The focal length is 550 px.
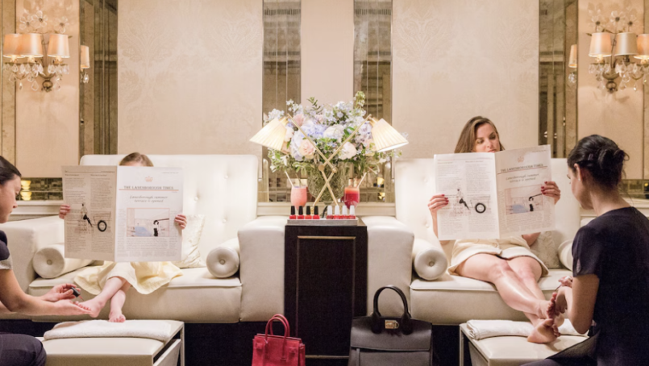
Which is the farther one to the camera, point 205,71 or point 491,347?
point 205,71

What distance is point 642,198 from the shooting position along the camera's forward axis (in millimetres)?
3762

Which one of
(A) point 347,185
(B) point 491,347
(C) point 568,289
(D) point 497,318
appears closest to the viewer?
(C) point 568,289

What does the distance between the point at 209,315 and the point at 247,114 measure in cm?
155

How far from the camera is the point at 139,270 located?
2.74 metres

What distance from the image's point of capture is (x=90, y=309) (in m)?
2.41

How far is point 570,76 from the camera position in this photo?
12.2ft

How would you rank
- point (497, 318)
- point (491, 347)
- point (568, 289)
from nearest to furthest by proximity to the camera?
1. point (568, 289)
2. point (491, 347)
3. point (497, 318)

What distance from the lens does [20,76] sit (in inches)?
150

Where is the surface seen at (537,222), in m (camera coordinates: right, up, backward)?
(1.00, -0.19, -2.59)

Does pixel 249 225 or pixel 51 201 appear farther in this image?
pixel 51 201

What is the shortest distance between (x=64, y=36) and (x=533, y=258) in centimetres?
332

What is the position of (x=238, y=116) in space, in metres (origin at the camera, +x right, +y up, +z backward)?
(-0.60, 0.46, -3.81)

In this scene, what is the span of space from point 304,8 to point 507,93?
1510 mm

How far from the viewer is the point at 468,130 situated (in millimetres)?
3244

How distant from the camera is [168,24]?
3.81 metres

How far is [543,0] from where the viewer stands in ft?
12.3

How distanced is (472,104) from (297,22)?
132 centimetres

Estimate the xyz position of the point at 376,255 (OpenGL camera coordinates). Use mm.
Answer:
(265, -372, -2834)

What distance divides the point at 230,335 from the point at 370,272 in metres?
0.82

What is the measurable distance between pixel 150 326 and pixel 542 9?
3195mm

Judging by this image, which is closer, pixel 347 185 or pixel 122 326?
pixel 122 326

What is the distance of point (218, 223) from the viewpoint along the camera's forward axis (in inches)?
132
